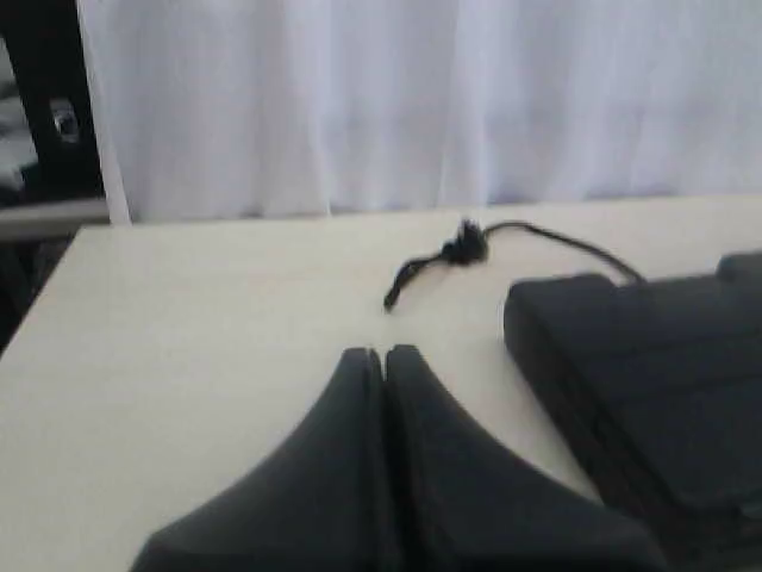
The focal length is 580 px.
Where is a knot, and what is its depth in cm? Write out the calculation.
Location: (469, 247)
Opposite edges: (455, 238), (482, 260)
Size in the image = sqrt((482 - 455)^2 + (260 - 238)^2) = 35 px
True size: about 3.5 cm
Distance = focal length * true size / size in the image = 580 * 3.5 / 35 = 58.0 cm
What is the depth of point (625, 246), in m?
0.63
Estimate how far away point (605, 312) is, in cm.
40.8
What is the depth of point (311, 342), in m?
0.47
